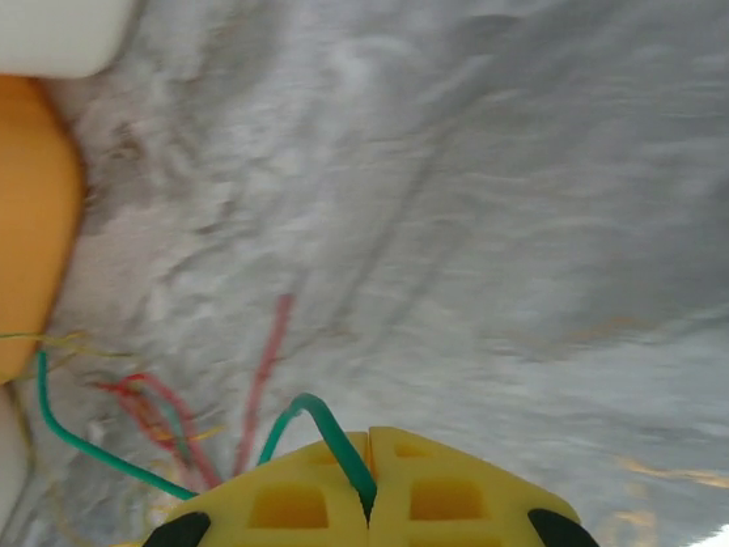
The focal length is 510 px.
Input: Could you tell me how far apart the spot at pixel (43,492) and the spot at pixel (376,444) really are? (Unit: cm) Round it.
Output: 45 centimetres
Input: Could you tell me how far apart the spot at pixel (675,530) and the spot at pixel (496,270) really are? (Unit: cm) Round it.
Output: 9 centimetres
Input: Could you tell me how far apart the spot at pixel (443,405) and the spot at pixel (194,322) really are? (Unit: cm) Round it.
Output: 14 centimetres
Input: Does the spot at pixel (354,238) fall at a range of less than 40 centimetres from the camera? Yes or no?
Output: yes
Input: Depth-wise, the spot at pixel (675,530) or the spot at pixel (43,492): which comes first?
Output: the spot at pixel (675,530)
